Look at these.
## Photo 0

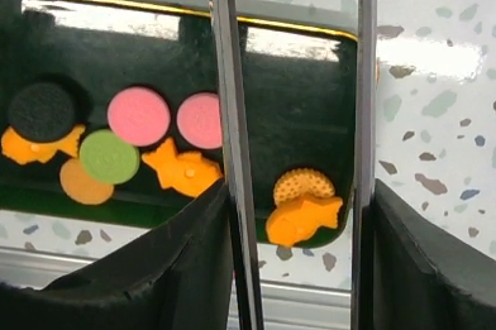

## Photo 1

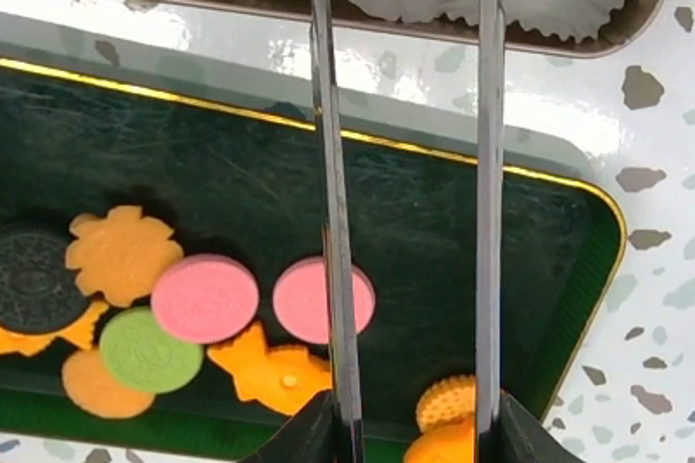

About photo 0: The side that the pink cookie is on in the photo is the left.
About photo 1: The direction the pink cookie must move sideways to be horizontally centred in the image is right.
